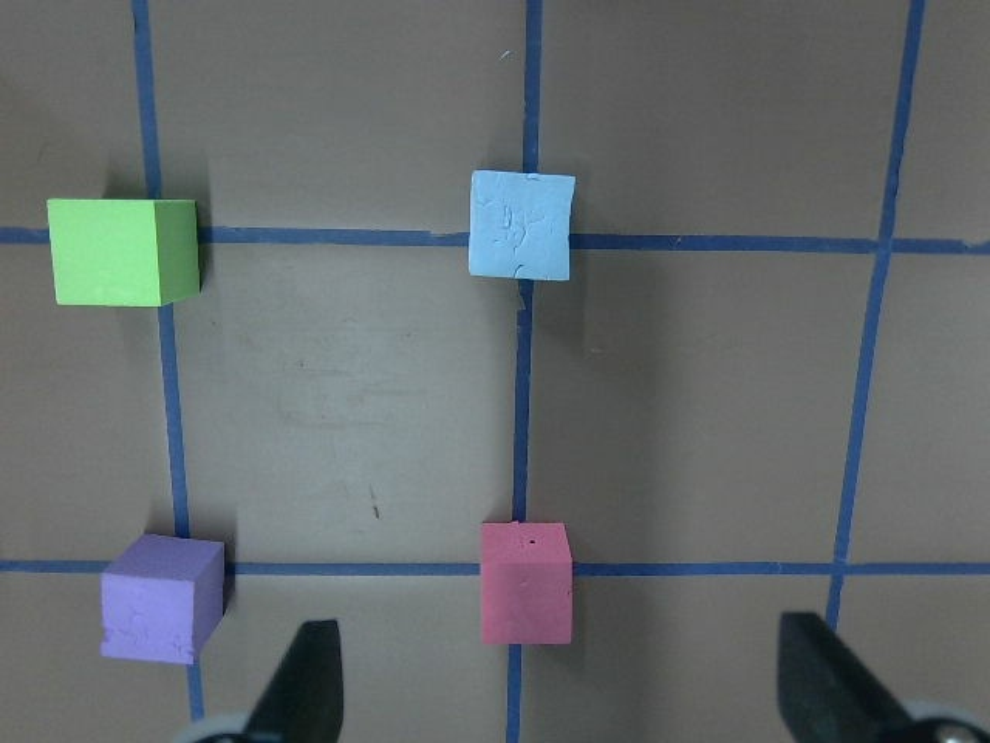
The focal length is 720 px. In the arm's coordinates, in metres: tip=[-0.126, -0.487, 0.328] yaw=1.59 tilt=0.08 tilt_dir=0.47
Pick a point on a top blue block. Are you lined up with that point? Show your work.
Top blue block: pixel (520, 209)
Going straight down, the gripper lands at: (502, 366)
Offset right in the picture ≈ 0.011 m
Offset up in the picture ≈ 0.103 m
Picture right, in the arm's axes = (cos(yaw), sin(yaw)) = (cos(1.59), sin(1.59)) = (-0.019, 1.000)
Picture up, in the arm's axes = (-sin(yaw), cos(yaw)) = (-1.000, -0.019)
Move = offset right · picture right + offset up · picture up = 0.011 · (-0.019, 1.000) + 0.103 · (-1.000, -0.019) = (-0.103, 0.009) m
Goal = tip + move = (-0.126, -0.487) + (-0.103, 0.009) = (-0.229, -0.478) m
Distance to move = √((-0.103)² + 0.009²) = 0.103 m
Lined up (within 0.02 m)? 0.103 ≥ 0.02, so no
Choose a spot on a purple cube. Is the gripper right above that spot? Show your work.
Purple cube: pixel (163, 587)
Going straight down, the gripper lands at: (502, 366)
Offset right in the picture ≈ -0.221 m
Offset up in the picture ≈ -0.126 m
Picture right, in the arm's axes = (cos(yaw), sin(yaw)) = (cos(1.59), sin(1.59)) = (-0.019, 1.000)
Picture up, in the arm's axes = (-sin(yaw), cos(yaw)) = (-1.000, -0.019)
Move = offset right · picture right + offset up · picture up = -0.221 · (-0.019, 1.000) + (-0.126) · (-1.000, -0.019) = (0.130, -0.219) m
Goal = tip + move = (-0.126, -0.487) + (0.130, -0.219) = (0.004, -0.706) m
Distance to move = √(0.130² + (-0.219)²) = 0.255 m
Lined up (within 0.02 m)? 0.255 ≥ 0.02, so no
